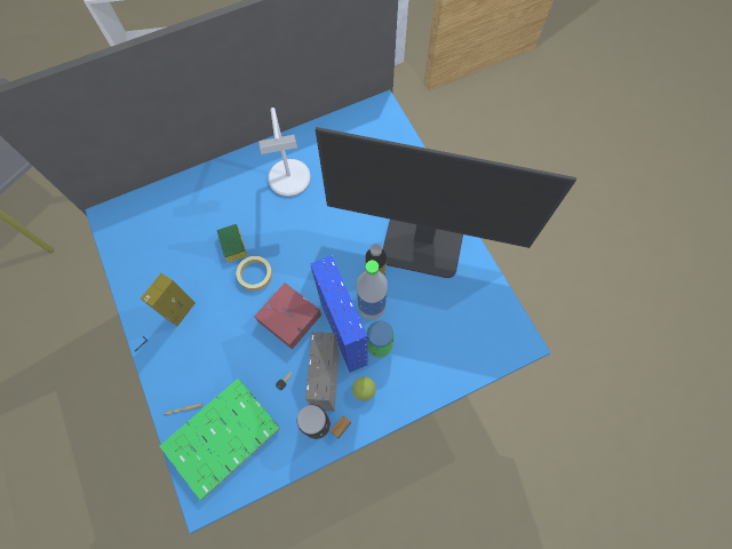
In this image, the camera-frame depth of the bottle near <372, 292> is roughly 1.29 m.
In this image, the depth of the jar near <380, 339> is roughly 1.34 m.
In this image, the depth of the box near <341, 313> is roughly 1.16 m.
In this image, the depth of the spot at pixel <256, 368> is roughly 1.43 m.
